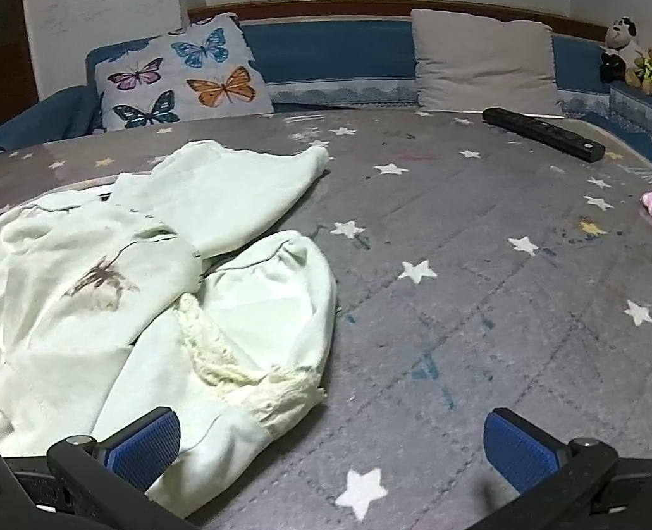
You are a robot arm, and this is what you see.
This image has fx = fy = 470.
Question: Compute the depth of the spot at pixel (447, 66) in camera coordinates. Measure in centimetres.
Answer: 168.8 centimetres, roughly.

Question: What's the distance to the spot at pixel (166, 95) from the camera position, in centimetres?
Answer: It's about 154.5 centimetres away.

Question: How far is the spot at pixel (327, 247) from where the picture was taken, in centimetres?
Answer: That's 31.5 centimetres.

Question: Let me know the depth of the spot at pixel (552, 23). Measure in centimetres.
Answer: The spot at pixel (552, 23) sits about 209.6 centimetres away.

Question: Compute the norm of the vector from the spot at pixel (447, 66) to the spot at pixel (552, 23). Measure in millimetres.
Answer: Looks like 1016 millimetres.

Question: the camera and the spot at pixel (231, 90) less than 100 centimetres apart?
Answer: no

